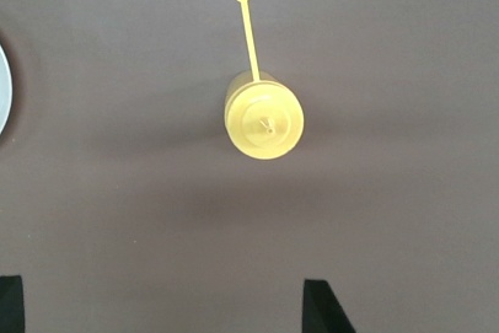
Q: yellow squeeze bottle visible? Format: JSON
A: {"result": true}
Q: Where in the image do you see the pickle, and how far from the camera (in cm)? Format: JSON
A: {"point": null, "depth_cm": null}
